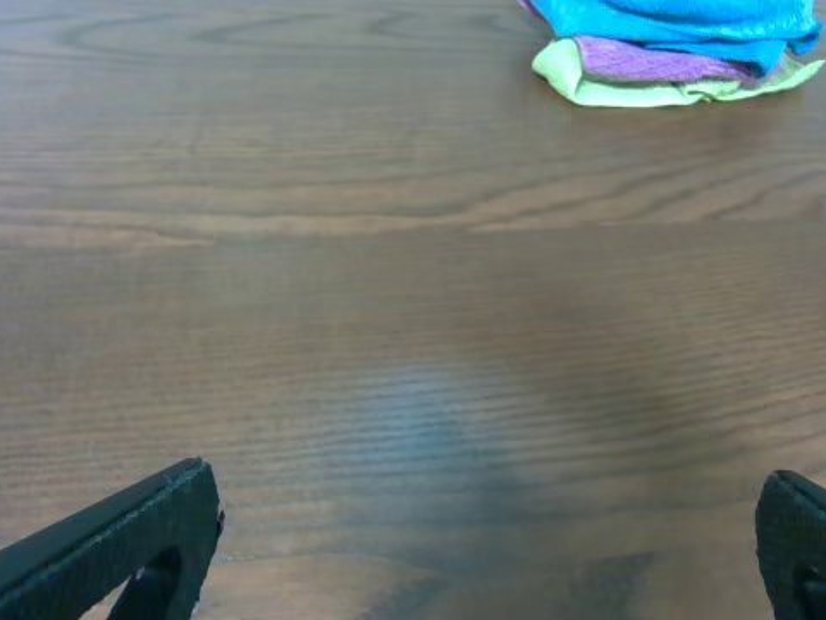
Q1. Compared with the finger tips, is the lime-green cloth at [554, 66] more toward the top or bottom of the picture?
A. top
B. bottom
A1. A

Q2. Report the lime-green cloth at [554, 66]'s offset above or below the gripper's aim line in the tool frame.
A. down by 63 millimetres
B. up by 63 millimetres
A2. B

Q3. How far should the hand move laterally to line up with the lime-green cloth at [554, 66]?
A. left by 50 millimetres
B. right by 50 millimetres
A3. B

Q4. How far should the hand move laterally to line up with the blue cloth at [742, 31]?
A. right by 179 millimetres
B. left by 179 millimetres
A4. A

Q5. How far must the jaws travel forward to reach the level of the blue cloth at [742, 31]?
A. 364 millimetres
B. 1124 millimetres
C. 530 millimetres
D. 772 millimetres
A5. A

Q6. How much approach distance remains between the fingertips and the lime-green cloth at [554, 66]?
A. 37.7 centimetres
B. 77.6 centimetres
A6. A

